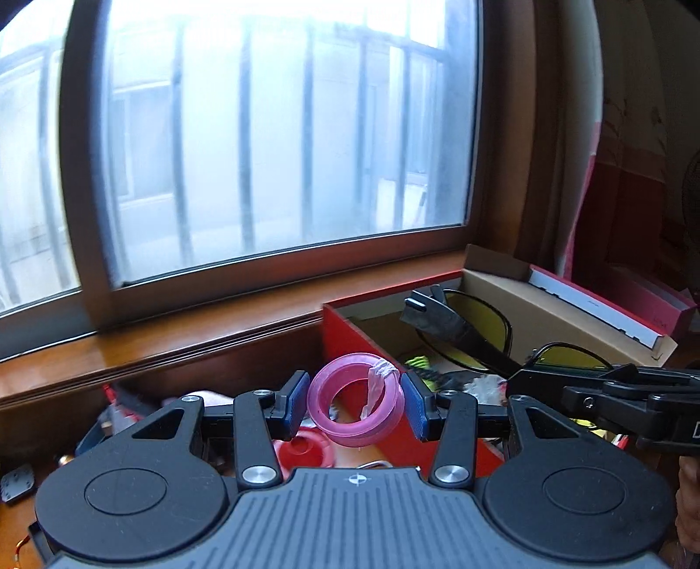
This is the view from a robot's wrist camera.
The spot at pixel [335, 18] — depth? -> I'd estimate 44.8 cm.
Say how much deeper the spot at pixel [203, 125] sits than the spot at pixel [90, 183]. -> Depth difference is 16.7 cm.
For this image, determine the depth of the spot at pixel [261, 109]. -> Close to 47.4 cm.
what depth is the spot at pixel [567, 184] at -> 60.7 cm.
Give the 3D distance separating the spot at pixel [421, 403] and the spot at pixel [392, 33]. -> It's about 71.8 cm.
